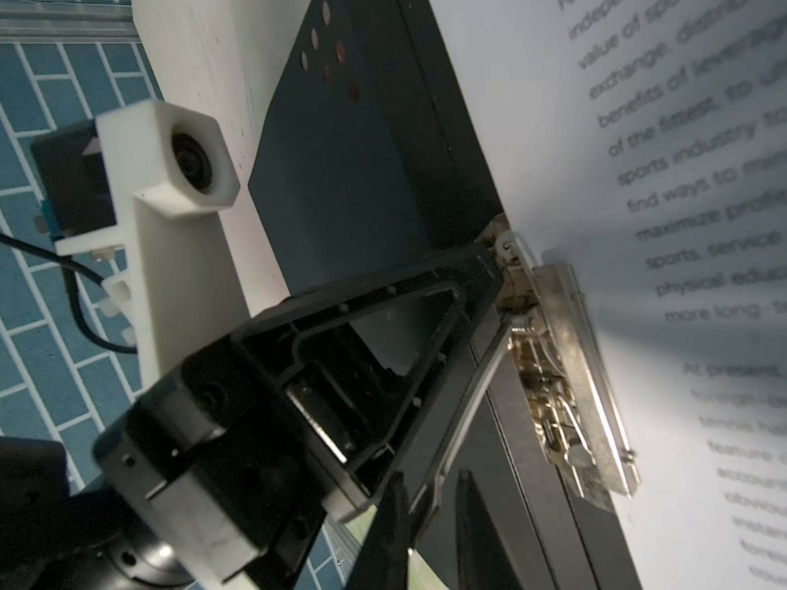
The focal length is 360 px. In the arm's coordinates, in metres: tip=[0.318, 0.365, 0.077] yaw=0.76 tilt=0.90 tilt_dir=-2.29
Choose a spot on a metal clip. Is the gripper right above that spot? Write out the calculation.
Metal clip: pixel (572, 380)
Going straight down, the gripper lands at: (546, 383)
Gap right in the image ≈ 0.008 m
Gap up in the image ≈ 0.009 m
Image right, in the arm's axes = (cos(yaw), sin(yaw)) = (cos(0.76), sin(0.76)) = (0.725, 0.689)
Image up, in the arm's axes = (-sin(yaw), cos(yaw)) = (-0.689, 0.725)
Move = gap right · image right + gap up · image up = 0.008 · (0.725, 0.689) + 0.009 · (-0.689, 0.725) = (0.000, 0.012) m
Goal = tip + move = (0.318, 0.365) + (0.000, 0.012) = (0.318, 0.377) m
Length of the move = √(0.000² + 0.012²) = 0.012 m
Lined up (within 0.02 m)? 0.012 < 0.02, so yes
